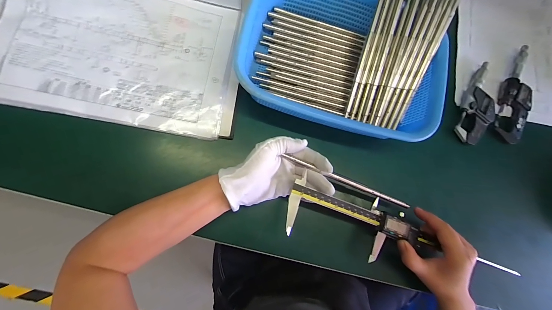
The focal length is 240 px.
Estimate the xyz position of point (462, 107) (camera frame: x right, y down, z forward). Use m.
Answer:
(0.318, -0.080, 0.414)

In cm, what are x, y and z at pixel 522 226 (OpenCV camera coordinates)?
(44.0, 12.8, 43.4)

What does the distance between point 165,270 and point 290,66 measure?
0.897 m

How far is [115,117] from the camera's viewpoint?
0.328 m

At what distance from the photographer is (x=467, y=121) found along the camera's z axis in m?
0.416

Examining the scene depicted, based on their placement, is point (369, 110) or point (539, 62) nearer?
point (369, 110)

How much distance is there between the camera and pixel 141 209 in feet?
0.921

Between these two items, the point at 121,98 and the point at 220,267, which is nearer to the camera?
the point at 121,98

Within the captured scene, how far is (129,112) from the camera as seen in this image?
33.3cm

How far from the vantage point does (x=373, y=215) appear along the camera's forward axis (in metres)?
0.329

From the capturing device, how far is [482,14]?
1.456 feet

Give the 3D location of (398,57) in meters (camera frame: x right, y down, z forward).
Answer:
(0.176, -0.141, 0.350)

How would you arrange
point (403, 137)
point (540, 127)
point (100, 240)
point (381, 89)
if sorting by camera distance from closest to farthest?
point (100, 240) < point (403, 137) < point (381, 89) < point (540, 127)

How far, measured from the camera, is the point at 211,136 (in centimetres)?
34.9

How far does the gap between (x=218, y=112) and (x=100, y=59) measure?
0.575 ft

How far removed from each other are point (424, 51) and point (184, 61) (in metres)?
0.348

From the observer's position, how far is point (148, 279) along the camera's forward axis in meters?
0.896

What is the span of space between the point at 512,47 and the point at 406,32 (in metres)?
0.265

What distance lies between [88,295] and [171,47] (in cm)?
32.1

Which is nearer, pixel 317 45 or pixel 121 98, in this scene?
pixel 121 98

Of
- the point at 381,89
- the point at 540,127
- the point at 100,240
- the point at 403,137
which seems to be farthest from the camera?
the point at 540,127

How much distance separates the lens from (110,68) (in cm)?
33.7

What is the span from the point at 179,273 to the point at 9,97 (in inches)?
31.22
